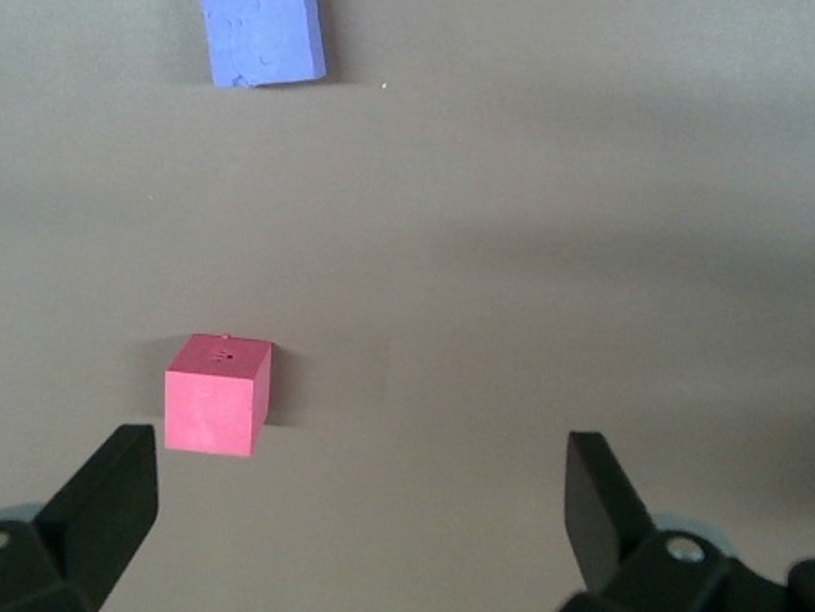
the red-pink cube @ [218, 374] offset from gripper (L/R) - Left by 11.6 centimeters.
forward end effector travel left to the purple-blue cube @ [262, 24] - 26.0 centimeters.
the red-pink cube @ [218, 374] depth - 46.7 centimeters.
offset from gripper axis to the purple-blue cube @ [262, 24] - Left by 7.4 centimeters, up by 14.8 centimeters.
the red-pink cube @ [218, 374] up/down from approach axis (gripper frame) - Down by 7.7 centimeters.
